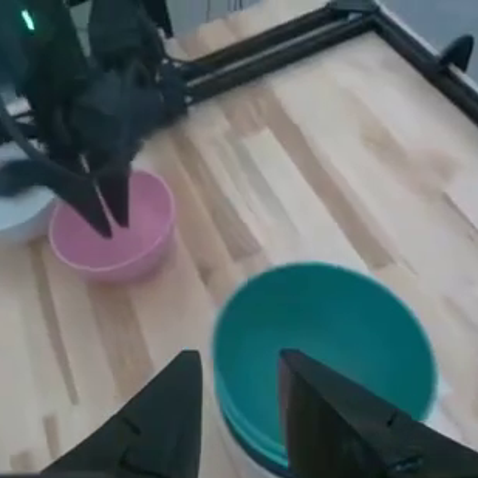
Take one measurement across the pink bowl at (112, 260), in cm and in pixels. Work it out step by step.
Real size ≈ 14.6 cm
Edges: (59, 257), (174, 207)
Size in pixels = √((174 − 59)² + (257 − 207)²) = 125 px
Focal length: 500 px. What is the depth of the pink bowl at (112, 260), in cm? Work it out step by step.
Depth = focal length × real size ÷ size in pixels = 500 × 14.6 ÷ 125 = 58.4 cm
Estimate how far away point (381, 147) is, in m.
0.650
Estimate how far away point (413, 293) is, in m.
0.539
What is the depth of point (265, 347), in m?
0.392
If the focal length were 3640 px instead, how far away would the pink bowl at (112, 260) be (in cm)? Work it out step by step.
Depth = focal length × real size ÷ size in pixels = 3640 × 14.6 ÷ 125 = 425.2 cm
